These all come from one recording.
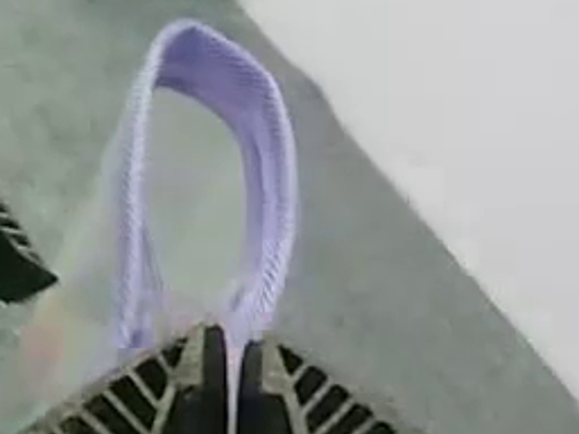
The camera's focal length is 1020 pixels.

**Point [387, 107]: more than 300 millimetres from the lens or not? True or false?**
True.

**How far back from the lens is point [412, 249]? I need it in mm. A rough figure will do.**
Around 614 millimetres.

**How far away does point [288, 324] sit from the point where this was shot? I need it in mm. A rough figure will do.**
Around 512 millimetres.

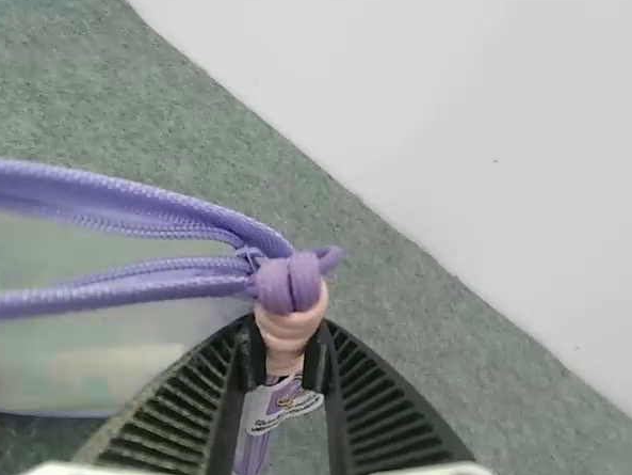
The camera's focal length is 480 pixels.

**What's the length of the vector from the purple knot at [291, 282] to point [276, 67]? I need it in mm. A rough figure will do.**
Around 428 millimetres.

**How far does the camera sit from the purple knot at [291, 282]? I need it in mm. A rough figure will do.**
Around 112 millimetres.

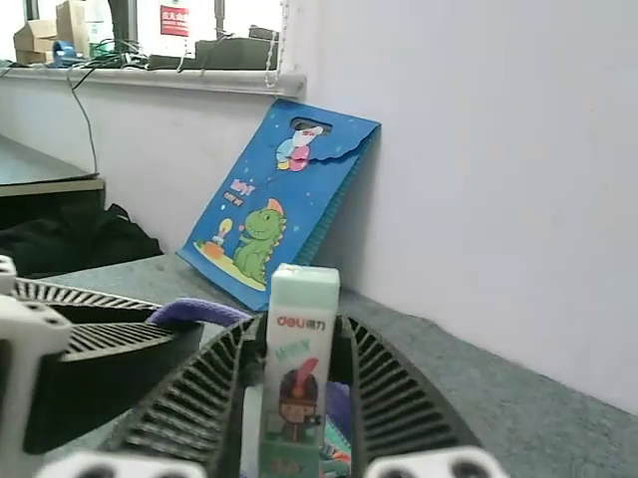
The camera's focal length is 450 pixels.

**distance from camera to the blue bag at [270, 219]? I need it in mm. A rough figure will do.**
Around 566 millimetres.

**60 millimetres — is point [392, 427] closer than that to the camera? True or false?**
False.

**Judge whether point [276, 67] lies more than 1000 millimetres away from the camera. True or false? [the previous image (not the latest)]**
False.

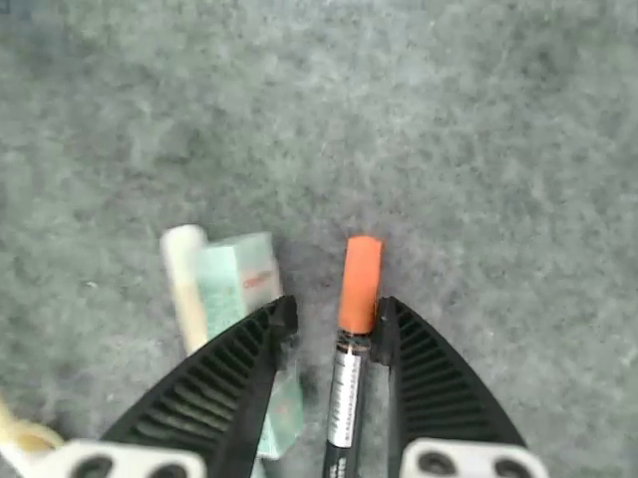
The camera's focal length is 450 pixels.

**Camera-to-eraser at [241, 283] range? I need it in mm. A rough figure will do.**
Around 119 millimetres.

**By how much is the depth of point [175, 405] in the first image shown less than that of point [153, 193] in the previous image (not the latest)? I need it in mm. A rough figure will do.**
905 millimetres.

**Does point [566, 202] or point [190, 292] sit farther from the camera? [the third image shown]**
Point [190, 292].

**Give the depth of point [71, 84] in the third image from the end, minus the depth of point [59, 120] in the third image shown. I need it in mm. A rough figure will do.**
-995 millimetres.

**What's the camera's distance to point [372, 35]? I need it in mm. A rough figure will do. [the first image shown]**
Around 661 millimetres.

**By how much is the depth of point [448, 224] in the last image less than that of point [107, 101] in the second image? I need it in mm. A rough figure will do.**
300 millimetres.

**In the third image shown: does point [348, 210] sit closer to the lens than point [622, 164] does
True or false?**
False.

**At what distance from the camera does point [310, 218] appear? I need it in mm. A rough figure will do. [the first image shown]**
Around 583 millimetres.

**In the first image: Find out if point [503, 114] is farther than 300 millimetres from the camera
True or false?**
True.

